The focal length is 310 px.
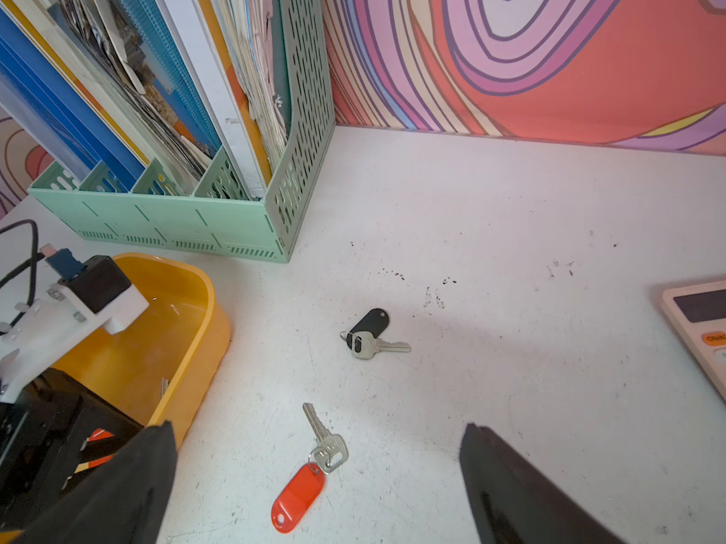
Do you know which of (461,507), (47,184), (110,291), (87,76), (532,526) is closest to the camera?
(532,526)

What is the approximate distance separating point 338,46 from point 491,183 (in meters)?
0.281

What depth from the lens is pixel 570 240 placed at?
1.139ft

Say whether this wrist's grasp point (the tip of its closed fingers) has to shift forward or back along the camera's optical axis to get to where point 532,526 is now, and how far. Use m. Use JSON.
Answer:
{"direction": "back", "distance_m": 0.023}

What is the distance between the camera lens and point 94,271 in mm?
186

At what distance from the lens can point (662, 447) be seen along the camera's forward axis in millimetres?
246

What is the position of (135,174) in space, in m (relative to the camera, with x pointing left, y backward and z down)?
(0.300, -0.364, -0.120)

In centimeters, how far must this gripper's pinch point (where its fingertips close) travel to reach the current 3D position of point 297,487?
17.8

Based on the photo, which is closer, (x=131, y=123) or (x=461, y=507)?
(x=461, y=507)

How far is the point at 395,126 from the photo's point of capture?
50.2 centimetres

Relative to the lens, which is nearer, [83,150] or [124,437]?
[124,437]

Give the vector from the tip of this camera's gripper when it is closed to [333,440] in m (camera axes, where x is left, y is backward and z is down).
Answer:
(0.014, -0.157, 0.080)

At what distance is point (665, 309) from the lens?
0.291 m

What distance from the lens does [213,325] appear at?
0.257m

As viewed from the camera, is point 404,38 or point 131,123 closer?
point 131,123

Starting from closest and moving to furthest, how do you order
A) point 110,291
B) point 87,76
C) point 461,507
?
1. point 110,291
2. point 461,507
3. point 87,76

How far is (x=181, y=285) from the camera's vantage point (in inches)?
11.94

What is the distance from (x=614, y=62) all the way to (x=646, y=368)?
0.312 meters

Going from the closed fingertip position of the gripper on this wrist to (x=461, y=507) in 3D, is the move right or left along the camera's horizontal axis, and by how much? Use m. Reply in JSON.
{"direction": "right", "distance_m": 0.080}

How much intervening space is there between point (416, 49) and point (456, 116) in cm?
10.4

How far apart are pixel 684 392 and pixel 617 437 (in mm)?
64

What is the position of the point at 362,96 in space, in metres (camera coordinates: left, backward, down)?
(0.004, -0.480, -0.256)

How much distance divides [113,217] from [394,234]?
1.145 ft

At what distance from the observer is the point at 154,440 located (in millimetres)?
79

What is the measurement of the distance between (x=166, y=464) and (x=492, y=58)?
1.607 ft

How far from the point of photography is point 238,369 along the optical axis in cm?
28.6

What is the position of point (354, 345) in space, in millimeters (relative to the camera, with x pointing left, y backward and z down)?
(11, -291, 65)
